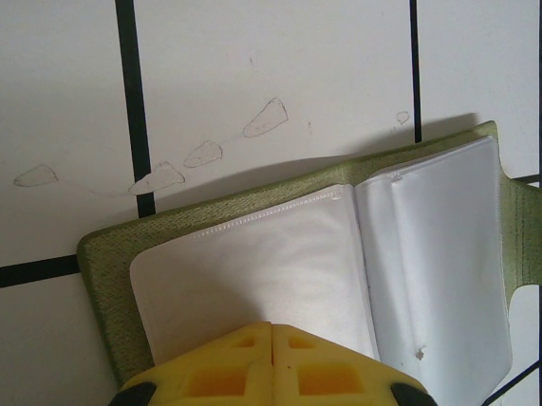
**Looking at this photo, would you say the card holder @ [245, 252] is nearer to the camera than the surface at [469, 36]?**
Yes.

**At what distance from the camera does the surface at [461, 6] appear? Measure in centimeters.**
Approximately 14.9 cm.

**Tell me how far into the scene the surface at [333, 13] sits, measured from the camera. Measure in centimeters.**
Depth: 11.3 cm.

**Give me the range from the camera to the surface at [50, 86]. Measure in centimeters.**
7.3 cm.

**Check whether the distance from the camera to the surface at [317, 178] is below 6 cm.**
No.

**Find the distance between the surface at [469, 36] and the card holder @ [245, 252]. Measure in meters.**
They're about 0.133 m apart.

